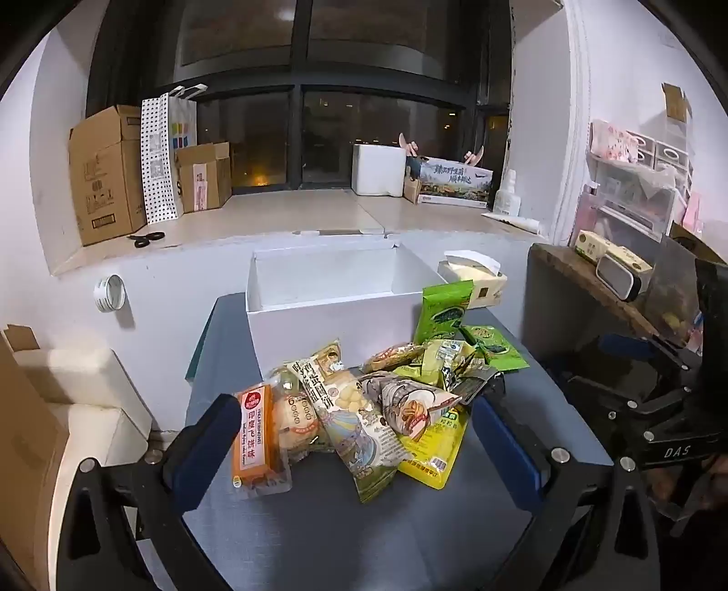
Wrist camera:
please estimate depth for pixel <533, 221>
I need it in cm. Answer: 71.1 centimetres from the camera.
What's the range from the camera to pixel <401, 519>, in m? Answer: Around 0.227 metres.
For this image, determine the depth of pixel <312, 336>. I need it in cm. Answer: It's roughly 35.6 centimetres from the lens.
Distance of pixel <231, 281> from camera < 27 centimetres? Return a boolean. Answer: false
